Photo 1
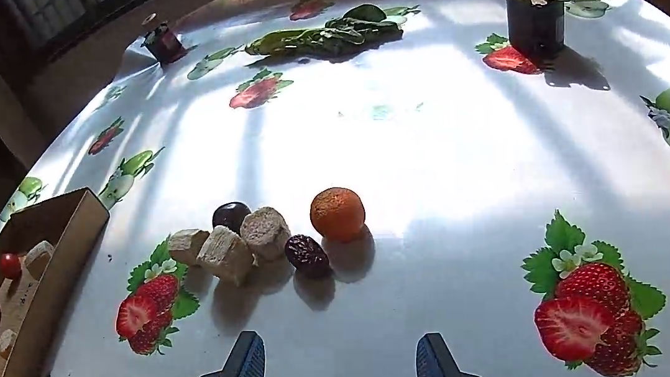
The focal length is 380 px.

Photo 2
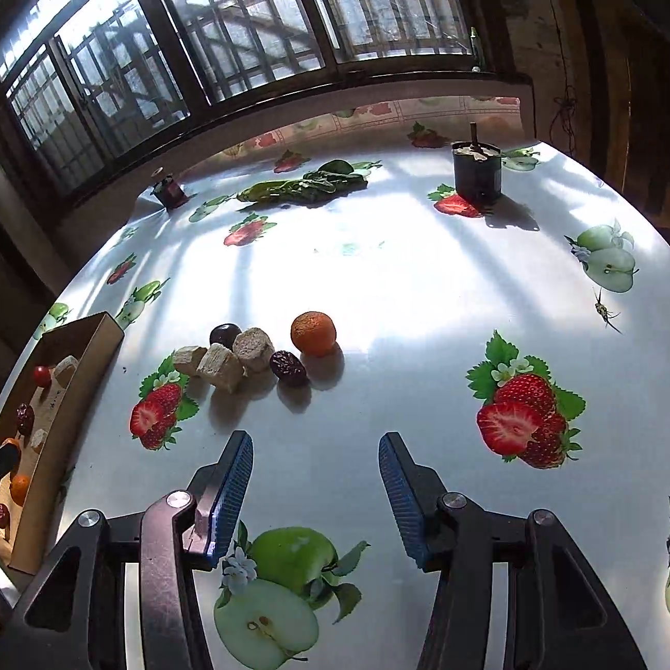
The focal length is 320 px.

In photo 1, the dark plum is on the left.
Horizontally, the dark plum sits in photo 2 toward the left.
